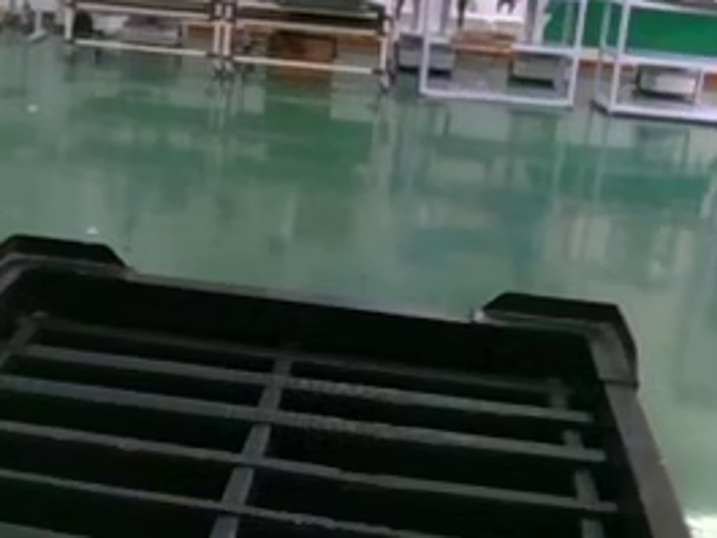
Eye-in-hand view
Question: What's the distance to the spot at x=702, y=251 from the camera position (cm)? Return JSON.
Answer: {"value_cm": 391.3}

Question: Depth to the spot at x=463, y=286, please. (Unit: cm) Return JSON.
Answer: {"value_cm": 323.1}

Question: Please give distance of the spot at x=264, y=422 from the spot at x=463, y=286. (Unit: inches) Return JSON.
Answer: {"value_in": 109.0}

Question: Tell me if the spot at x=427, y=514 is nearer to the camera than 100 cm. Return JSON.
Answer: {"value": true}

